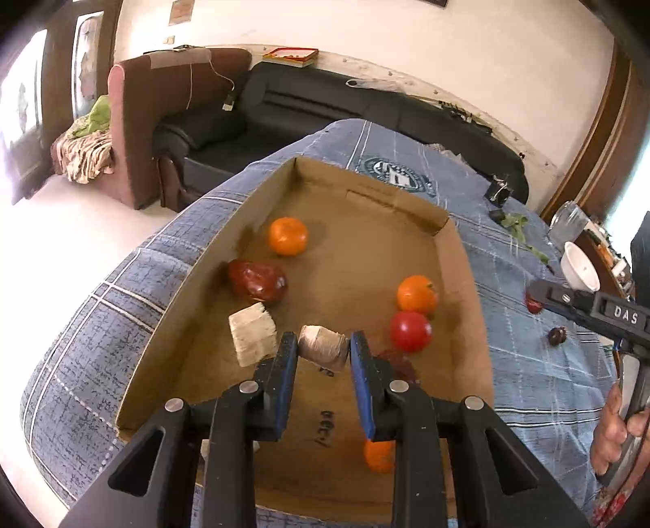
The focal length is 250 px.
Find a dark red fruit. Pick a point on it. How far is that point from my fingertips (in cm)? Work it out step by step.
Where the fingertips would meet: at (323, 338), depth: about 13.1 cm
Dark red fruit: at (258, 282), depth: about 14.9 cm
Ahead = object depth - fingertip depth = 14.9 - 13.1 = 1.8 cm
Right of the fingertips: about -4.0 cm
Down from the fingertips: about -2.9 cm
Distance = sqrt(ahead^2 + right^2 + down^2) = sqrt(1.8^2 + (-4.0)^2 + (-2.9)^2) = 5.3 cm
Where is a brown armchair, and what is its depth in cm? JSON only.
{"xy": [163, 102], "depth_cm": 84.7}
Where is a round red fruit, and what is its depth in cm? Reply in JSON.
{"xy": [410, 331], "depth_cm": 15.6}
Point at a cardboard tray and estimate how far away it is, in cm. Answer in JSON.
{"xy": [455, 260], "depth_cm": 23.3}
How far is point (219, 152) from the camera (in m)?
1.03
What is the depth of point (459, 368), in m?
0.17
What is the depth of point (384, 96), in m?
1.05
